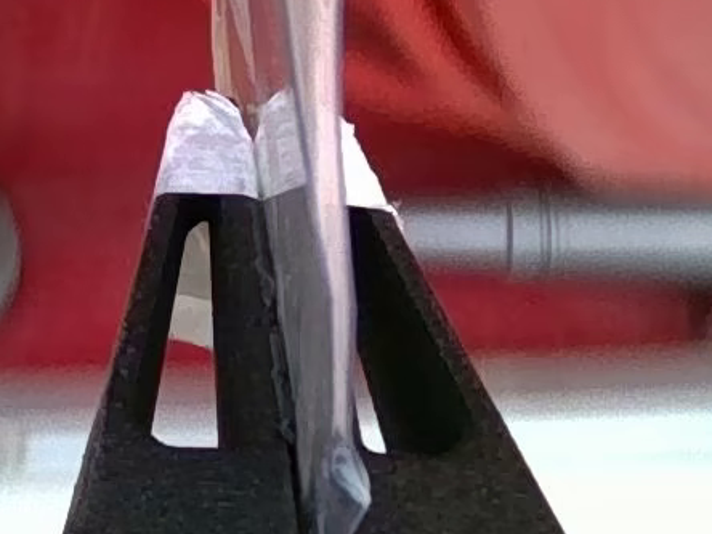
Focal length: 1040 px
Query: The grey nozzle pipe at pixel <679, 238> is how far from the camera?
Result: Around 53.1 cm.
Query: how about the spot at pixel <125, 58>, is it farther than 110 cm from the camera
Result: no
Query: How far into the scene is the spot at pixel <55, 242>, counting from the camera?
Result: 58.4 cm, roughly.
